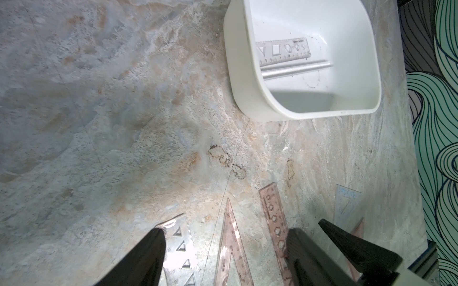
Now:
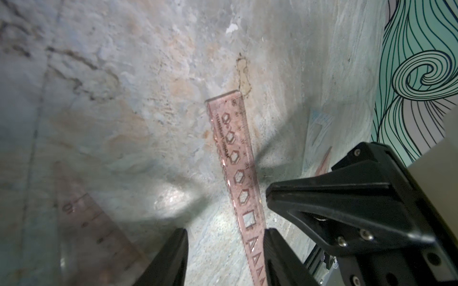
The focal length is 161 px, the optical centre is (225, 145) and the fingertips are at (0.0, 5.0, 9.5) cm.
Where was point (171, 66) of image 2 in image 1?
[261, 166]
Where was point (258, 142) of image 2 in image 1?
[298, 203]
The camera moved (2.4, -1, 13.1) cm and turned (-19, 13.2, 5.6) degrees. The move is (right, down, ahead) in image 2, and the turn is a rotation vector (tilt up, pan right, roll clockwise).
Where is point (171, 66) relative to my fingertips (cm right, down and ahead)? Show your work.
Match in image 1: (261, 166)
Lens distortion: small
With the camera's turn undone = (261, 166) rotated by (19, -13.2, -5.6) degrees = (223, 110)
Shift in x = 223 - 171 = 52 px
Pixels from centre = 223 - 225 = -2 px
Depth = (focal length × move right - pixels from centre × move ahead) / shift = (161 × 2.4 - (-2) × 13.1) / 52 = (386.4 - (-26.2)) / 52 = 412.6 / 52 = 7.9 cm
Right of the camera ≈ -2.7 cm
Down from the camera ≈ -3.7 cm
Offset = (right, down, depth) - fingertips = (-2.7, -3.7, 7.9) - (0.0, 5.0, 9.5) = (-2.7, -8.7, -1.6) cm
If I closed now, would that point be between the fingertips? no
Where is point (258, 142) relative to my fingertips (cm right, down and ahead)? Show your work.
Match in image 1: (298, 203)
Lens distortion: small
With the camera's turn undone = (298, 203) rotated by (19, -13.2, -5.6) degrees = (256, 140)
Shift in x = 256 - 258 = -2 px, too small to triangulate
Estimated depth ≈ 13.6 cm
Right of the camera = (x - centre x) × depth / focal length = (258 - 225) × 13.6 / 161 = 2.8 cm
Down from the camera = (y - centre y) × depth / focal length = (142 - 145) × 13.6 / 161 = -0.3 cm
Offset = (right, down, depth) - fingertips = (2.8, -0.3, 13.6) - (0.0, 5.0, 9.5) = (2.8, -5.3, 4.1) cm
If I closed now, would that point be between the fingertips? no
